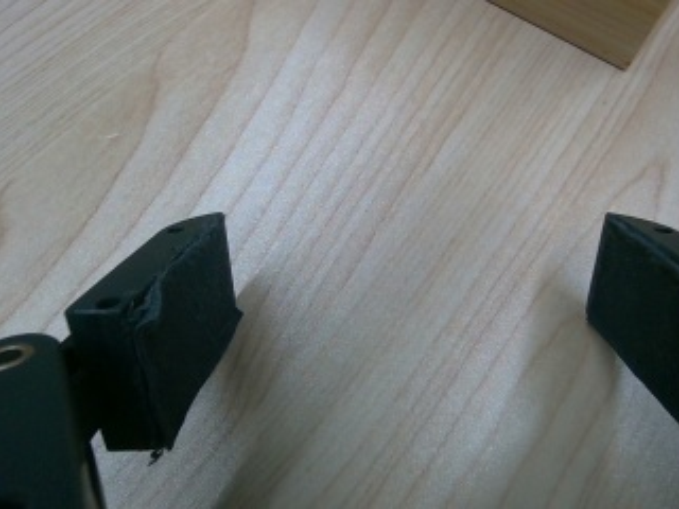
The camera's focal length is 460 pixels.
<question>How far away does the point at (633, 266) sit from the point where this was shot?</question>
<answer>7.2 cm.</answer>
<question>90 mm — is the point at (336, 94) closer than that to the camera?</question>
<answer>No.</answer>
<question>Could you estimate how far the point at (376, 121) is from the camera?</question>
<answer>12.3 cm.</answer>
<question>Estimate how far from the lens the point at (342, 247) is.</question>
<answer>10.8 cm.</answer>
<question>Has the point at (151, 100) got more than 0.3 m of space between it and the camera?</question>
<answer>No.</answer>
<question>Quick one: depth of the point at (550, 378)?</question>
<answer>9.2 cm.</answer>
